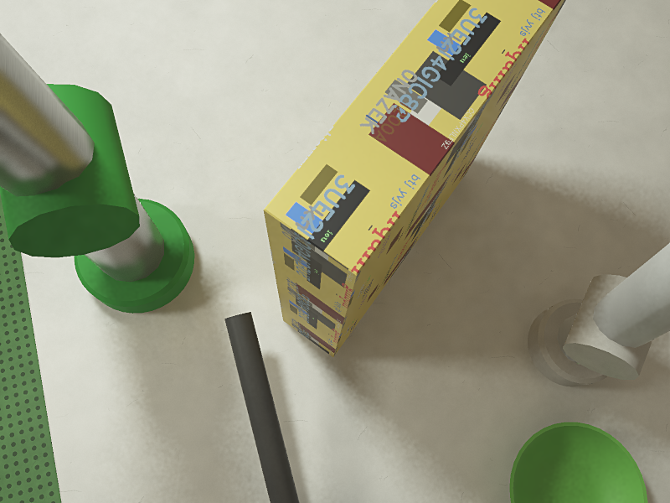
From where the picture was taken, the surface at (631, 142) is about 644 mm away.
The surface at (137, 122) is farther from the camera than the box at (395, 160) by 307 mm.
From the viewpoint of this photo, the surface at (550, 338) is 542 mm away.
